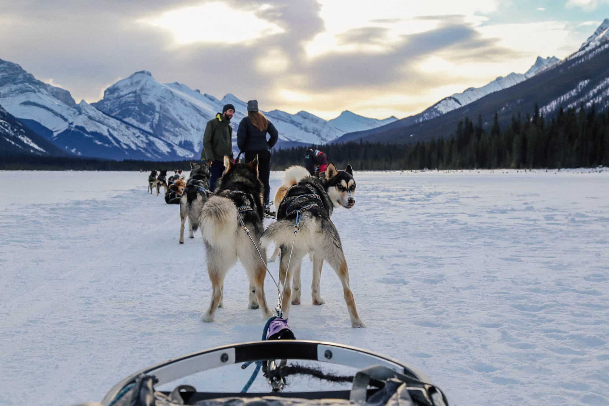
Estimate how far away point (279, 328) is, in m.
2.236
